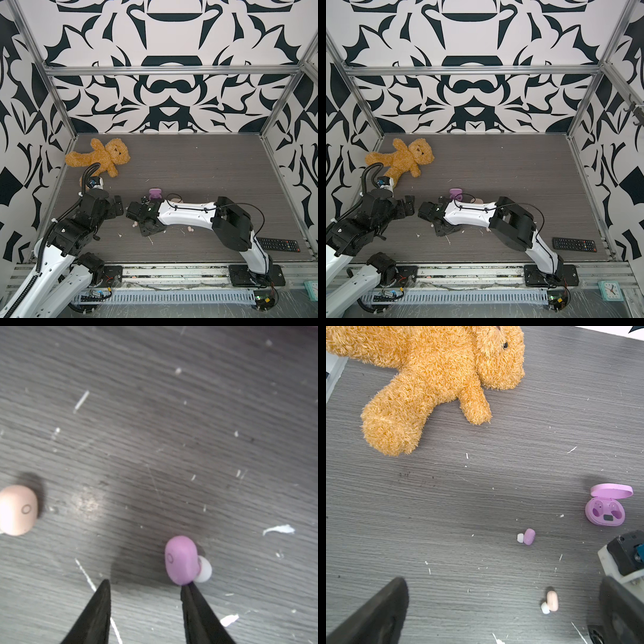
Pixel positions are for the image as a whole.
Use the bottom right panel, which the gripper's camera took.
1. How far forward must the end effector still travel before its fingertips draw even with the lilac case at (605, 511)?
18.9 centimeters
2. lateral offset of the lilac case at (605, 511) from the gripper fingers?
right 16.3 centimeters
